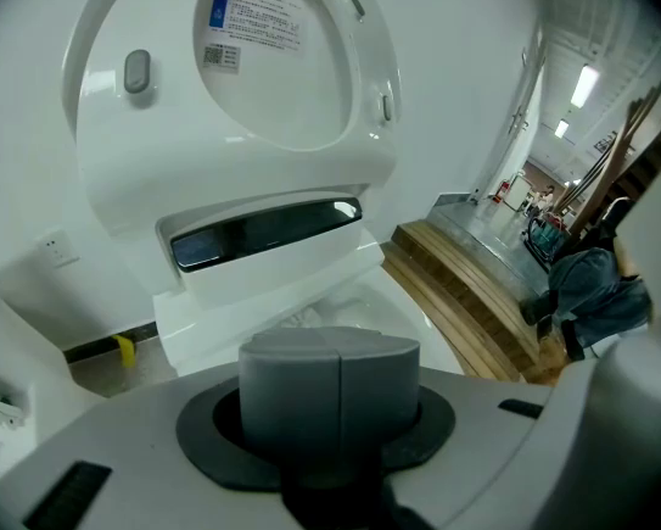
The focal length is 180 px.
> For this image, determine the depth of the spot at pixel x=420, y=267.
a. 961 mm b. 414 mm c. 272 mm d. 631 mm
a.
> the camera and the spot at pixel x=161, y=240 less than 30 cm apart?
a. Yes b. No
a.
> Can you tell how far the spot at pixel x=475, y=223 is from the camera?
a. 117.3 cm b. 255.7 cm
a.
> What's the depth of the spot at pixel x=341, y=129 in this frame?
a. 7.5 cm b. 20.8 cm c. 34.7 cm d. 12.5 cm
b.
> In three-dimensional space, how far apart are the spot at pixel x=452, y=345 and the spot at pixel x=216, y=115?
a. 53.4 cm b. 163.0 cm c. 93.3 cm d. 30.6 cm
c.
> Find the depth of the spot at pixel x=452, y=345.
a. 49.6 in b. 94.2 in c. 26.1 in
c.
